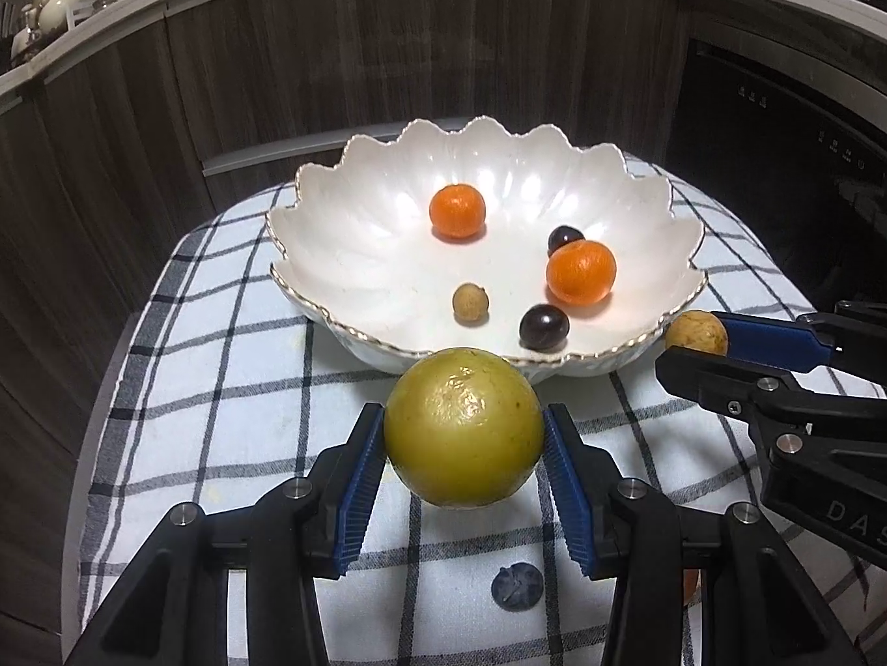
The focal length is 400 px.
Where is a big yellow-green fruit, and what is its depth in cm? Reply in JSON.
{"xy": [462, 416], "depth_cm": 9.7}
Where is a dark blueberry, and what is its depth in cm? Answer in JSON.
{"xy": [517, 586], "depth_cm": 13.5}
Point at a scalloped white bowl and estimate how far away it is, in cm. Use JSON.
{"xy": [361, 263], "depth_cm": 28.7}
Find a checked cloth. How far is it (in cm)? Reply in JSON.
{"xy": [231, 392], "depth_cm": 21.3}
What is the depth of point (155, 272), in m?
0.76
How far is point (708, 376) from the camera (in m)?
0.11
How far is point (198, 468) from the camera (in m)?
0.17
